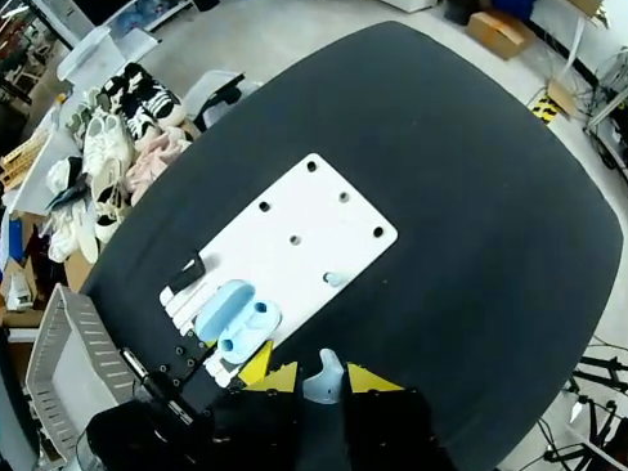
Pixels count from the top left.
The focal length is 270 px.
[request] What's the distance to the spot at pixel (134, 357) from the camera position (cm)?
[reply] Around 16.4 centimetres
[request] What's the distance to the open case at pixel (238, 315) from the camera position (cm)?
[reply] Around 16.2 centimetres
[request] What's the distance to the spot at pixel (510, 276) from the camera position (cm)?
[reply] Around 29.4 centimetres
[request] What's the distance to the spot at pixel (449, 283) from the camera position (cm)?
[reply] Around 30.3 centimetres
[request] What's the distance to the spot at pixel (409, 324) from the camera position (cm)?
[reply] Around 29.7 centimetres
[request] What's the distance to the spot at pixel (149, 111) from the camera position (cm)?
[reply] Around 68.6 centimetres
